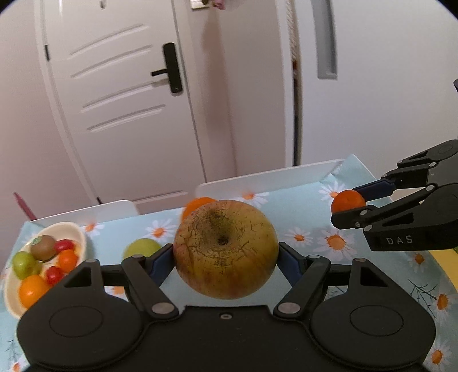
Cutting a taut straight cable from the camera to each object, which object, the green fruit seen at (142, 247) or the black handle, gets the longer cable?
the black handle
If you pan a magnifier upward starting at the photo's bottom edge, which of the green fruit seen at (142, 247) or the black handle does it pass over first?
the green fruit
